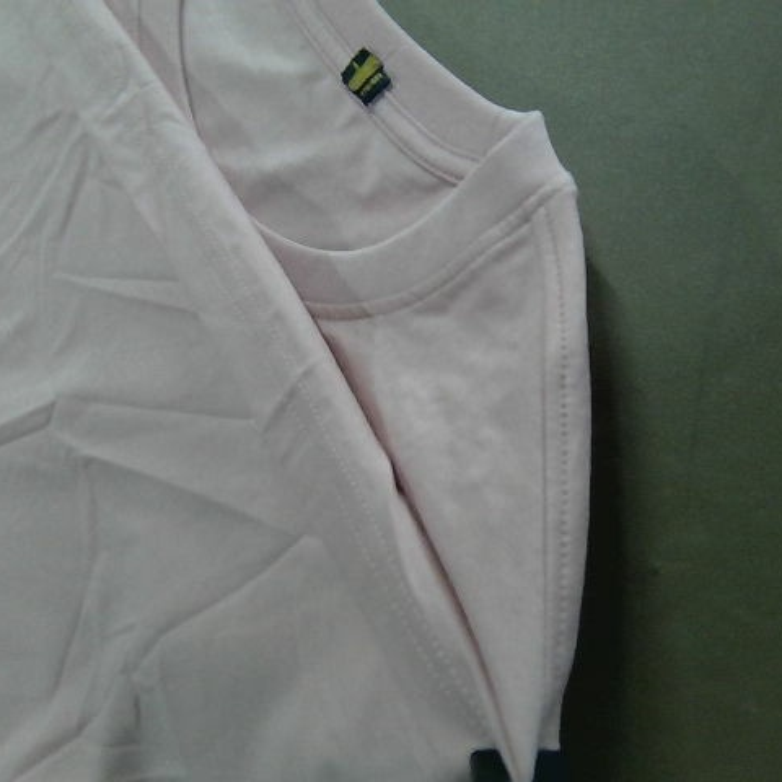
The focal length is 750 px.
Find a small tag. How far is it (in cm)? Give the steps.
Pixel: (364, 77)
Opposite edges: (351, 91), (380, 62)
Size in pixels = √((380 − 351)² + (91 − 62)²) = 41 px
Real size ≈ 1.2 cm
Distance from the camera = focal length × real size / size in pixels = 750 × 1.2 / 41 = 22.0 cm
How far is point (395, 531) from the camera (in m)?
0.200
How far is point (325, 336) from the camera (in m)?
0.228
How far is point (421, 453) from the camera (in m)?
0.207
